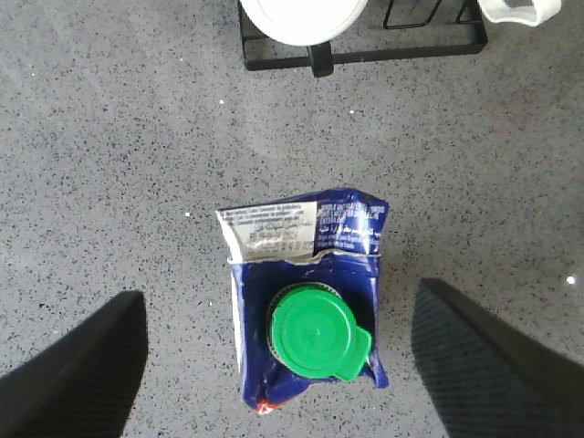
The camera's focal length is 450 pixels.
Prompt: What's the depth of the milk located at [305, 310] in this frame? A rough figure will do. Tell me briefly.
Response: Estimated at 17 centimeters.

Prompt: Is the green cap located at [314, 333] farther from the camera than pixel [11, 98], or is it the other way around? Tell me briefly.
Response: Probably pixel [11, 98].

Prompt: Report the depth value at pixel [321, 416]. A rough figure will do. Tell me briefly.
Response: Maybe 34 centimeters.

Prompt: whats closer to the camera pixel [474, 216] or pixel [105, 325]
Tell me briefly.
Response: Pixel [105, 325] is the nearer one.

Prompt: Pixel [157, 330] or pixel [528, 115]: which one is farther away from the camera? Tell me briefly.
Response: The more distant is pixel [528, 115].

Prompt: Tell me the distance from the camera to pixel [136, 318]. A rough figure will do. Tell me briefly.
Response: Depth: 10 centimeters.

Prompt: Straight-line distance, the green cap located at [314, 333] to the milk located at [305, 310]? A rough figure will do. Tell me briefly.
Response: Around 1 centimeter, point to point.

